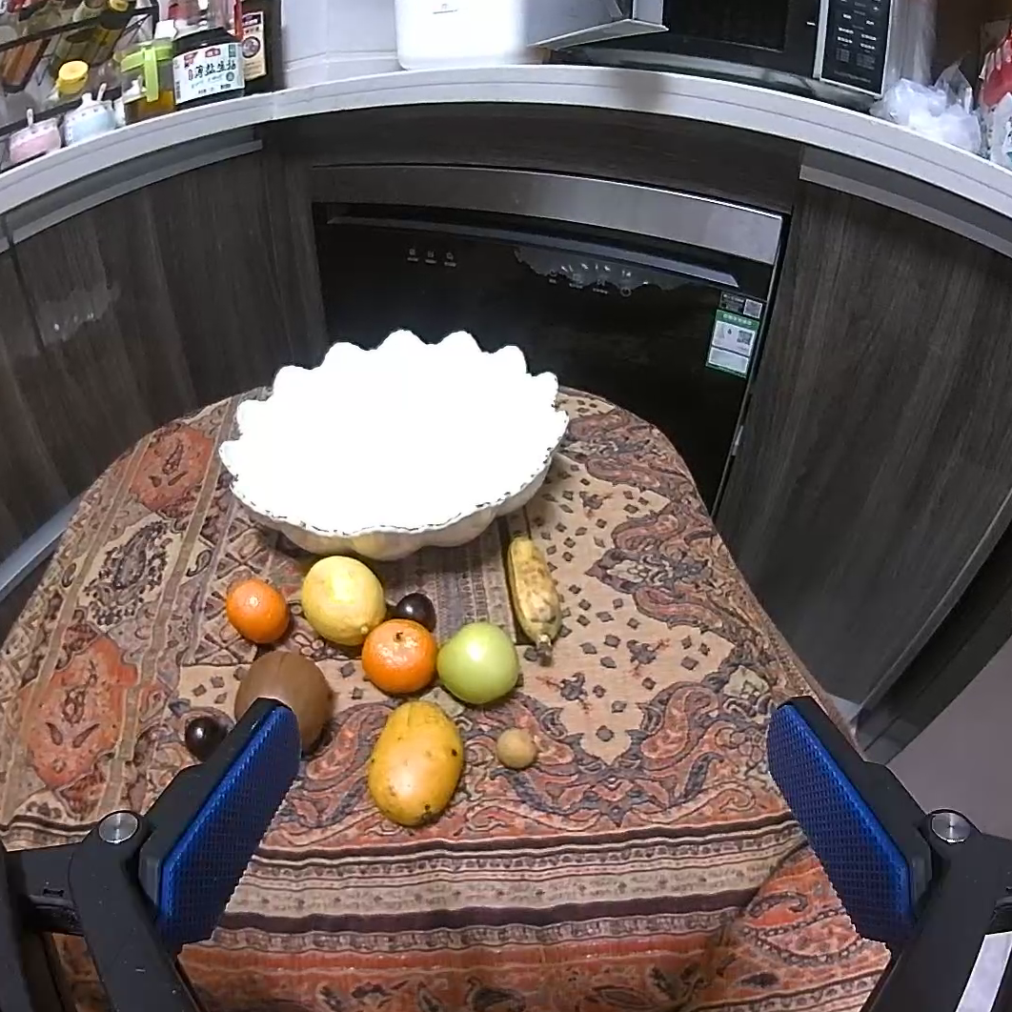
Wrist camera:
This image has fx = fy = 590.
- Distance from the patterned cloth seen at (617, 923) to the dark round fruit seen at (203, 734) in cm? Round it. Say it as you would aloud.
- twenty-six centimetres
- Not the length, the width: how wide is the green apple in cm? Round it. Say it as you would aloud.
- five centimetres
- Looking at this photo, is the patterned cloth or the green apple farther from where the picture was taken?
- the green apple
